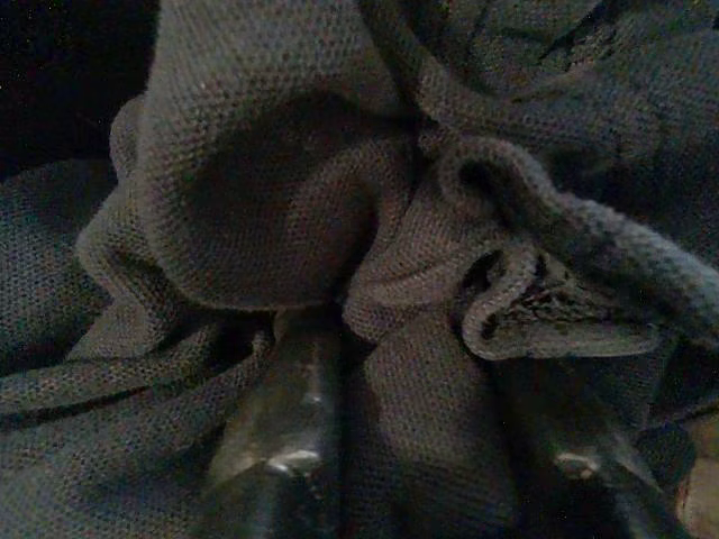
The point at (690, 174) lies at roughly 6.4 cm from the camera.
The z-distance from the camera to the dark knitted garment seen at (338, 224) is 7.2 cm.
Relative to the camera, the point at (114, 382) sits at a depth of 7.8 cm.
From where the picture was taken, the point at (679, 394) is about 9.1 cm away.
The distance between the lens and the point at (471, 310) is 6.9 cm.
The range from the camera to the point at (413, 173) is 7.0 cm.
